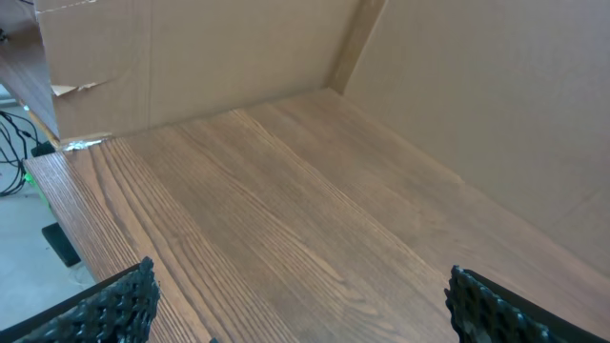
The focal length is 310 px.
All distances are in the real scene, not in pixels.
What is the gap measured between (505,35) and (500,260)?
495 millimetres

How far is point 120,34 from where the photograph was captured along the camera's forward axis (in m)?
0.46

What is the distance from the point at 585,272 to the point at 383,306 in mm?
553

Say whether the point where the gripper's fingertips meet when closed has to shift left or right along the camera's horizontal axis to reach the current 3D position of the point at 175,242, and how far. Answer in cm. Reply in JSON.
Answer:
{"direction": "left", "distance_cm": 18.7}

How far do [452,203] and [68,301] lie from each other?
0.78 metres

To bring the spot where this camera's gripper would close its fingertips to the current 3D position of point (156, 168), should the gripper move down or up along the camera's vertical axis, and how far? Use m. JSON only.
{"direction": "up", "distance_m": 0.041}

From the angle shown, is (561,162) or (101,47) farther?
(561,162)

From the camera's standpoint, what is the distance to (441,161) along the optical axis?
0.86m

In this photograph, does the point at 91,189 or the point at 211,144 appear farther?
the point at 211,144

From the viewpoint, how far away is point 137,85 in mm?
533

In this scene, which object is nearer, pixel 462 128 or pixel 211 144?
pixel 211 144

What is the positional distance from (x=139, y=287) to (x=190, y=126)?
0.61 m

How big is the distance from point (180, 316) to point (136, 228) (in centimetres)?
14.9

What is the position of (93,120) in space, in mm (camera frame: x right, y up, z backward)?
(-356, 87, -516)

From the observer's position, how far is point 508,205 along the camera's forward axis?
31.13 inches

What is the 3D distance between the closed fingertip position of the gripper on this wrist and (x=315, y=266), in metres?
0.41

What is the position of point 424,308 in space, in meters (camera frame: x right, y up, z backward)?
(0.189, -0.216, -0.489)

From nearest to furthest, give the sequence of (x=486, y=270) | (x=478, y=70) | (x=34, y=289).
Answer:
(x=486, y=270) < (x=478, y=70) < (x=34, y=289)

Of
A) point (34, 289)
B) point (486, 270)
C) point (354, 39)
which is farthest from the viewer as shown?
point (34, 289)

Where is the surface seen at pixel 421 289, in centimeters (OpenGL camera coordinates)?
(19.4, -19.6, -51.6)

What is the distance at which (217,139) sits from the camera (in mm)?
649

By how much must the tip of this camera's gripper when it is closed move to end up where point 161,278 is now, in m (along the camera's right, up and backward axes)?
(-0.188, -0.106, -0.307)

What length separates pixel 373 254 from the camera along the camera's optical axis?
1.774 ft

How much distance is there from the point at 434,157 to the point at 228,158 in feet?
1.90

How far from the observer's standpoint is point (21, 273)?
42.16 inches

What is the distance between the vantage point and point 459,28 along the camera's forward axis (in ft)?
2.43

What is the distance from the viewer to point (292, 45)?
780 mm
